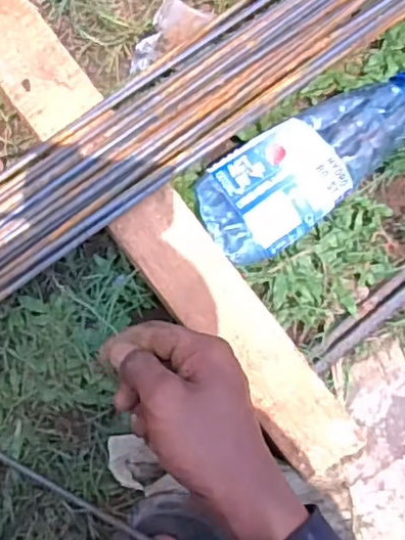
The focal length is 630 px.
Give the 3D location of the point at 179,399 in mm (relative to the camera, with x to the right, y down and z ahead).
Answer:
(-13, 73, 366)

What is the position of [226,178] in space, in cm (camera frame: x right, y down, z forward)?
(1.8, -6.8, 46.5)

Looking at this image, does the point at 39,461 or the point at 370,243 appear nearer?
the point at 39,461

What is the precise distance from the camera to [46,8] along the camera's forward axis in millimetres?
463

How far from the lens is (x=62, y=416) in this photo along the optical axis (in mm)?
467

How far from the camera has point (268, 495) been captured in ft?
1.19

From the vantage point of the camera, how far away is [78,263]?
46.5 cm

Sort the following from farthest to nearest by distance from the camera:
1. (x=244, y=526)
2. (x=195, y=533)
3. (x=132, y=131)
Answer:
(x=195, y=533)
(x=132, y=131)
(x=244, y=526)

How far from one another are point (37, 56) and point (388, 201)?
30.3 cm

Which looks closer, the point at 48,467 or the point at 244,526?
the point at 244,526

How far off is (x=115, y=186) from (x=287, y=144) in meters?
0.14

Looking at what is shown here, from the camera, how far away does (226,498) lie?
0.35 metres

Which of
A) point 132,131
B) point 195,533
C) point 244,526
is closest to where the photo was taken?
point 244,526

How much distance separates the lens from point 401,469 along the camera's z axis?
20.20 inches

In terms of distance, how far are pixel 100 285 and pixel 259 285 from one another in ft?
0.41

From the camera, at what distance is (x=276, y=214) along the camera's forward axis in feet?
1.52

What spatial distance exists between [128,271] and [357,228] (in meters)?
0.19

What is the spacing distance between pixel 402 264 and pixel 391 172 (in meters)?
0.08

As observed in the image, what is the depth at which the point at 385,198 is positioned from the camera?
0.53 m

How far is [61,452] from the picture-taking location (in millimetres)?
464

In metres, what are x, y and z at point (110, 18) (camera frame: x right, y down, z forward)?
(-0.070, -0.194, 0.466)

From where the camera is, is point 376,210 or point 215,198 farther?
point 376,210

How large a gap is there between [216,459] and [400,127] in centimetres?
28.6
